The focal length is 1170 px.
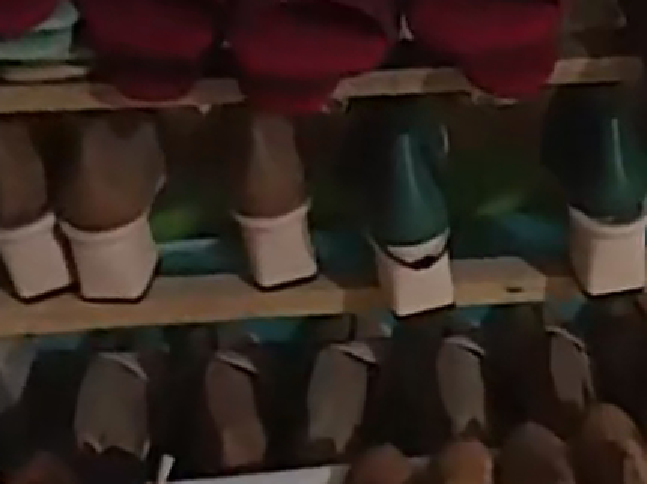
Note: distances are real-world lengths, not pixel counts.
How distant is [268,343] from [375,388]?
0.158m

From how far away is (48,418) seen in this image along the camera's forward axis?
41.82 inches

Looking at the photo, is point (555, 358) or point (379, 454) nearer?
point (379, 454)

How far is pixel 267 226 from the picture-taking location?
0.801 m

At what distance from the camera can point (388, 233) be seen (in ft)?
2.483

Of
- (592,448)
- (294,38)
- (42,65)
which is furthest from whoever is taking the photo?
(592,448)

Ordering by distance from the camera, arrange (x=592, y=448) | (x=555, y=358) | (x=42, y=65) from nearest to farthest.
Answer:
(x=42, y=65) < (x=592, y=448) < (x=555, y=358)

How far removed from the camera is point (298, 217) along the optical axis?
0.800 meters

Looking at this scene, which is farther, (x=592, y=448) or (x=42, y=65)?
(x=592, y=448)

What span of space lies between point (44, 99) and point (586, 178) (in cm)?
34.0

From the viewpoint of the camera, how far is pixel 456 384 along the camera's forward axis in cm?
91.8

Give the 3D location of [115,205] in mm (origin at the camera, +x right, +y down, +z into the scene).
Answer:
(-136, -24, 794)

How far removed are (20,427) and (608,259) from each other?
0.558 meters

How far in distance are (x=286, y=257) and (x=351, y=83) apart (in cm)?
17.9

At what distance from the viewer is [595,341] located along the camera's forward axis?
1097mm

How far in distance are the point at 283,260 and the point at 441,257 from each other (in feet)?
0.374

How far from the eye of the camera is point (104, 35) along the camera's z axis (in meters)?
0.678

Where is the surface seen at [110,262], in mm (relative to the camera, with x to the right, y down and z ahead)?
(-146, 14, 835)

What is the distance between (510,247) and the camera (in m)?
1.197

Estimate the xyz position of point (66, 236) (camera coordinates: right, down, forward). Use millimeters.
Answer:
(-174, -3, 828)

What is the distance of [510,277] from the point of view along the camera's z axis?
83.1 cm

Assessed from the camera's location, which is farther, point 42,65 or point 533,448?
point 533,448

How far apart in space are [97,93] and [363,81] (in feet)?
0.515
